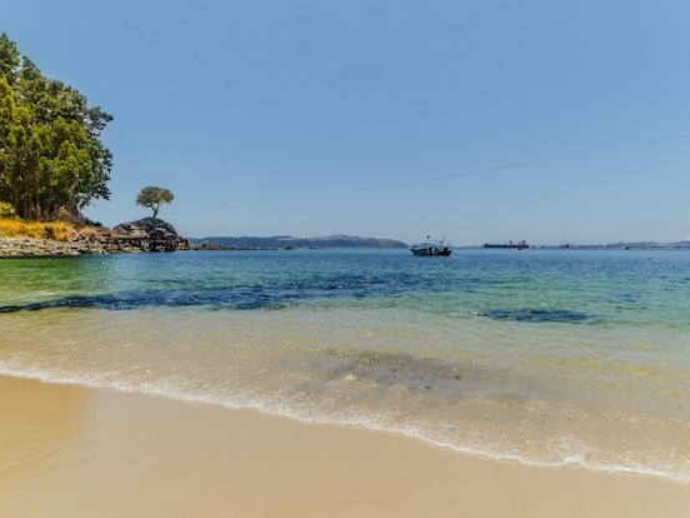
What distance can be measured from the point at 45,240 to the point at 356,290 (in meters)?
57.5

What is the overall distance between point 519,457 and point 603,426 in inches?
67.5

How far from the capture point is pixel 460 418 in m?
5.09

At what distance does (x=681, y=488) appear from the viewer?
12.0 ft

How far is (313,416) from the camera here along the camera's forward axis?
5.05 meters

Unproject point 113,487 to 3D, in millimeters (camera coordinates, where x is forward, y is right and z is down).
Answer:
(3293, -1992, 1959)

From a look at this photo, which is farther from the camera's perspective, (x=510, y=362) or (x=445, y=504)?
(x=510, y=362)

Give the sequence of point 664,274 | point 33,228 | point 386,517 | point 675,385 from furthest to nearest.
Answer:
point 33,228 > point 664,274 > point 675,385 > point 386,517

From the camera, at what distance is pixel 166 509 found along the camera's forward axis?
9.93 feet

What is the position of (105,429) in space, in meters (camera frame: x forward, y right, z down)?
(4.43, -2.77, 1.97)

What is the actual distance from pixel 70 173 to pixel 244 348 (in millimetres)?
68844

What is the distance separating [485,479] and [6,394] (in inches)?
251

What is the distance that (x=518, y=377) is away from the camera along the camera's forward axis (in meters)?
7.00

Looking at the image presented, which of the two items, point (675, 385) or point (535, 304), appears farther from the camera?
point (535, 304)

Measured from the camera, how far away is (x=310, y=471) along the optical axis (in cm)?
370

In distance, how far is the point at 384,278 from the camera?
33907 millimetres

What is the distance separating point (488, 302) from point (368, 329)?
337 inches

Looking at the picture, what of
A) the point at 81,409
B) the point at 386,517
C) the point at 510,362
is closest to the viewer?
the point at 386,517

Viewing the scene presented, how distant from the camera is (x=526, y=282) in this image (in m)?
29.3

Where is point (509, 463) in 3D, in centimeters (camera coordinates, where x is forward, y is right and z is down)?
(399, 164, 205)

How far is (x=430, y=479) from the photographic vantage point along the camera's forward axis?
11.9 feet

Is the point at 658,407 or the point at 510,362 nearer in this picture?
the point at 658,407

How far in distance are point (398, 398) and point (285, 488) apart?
2.74m
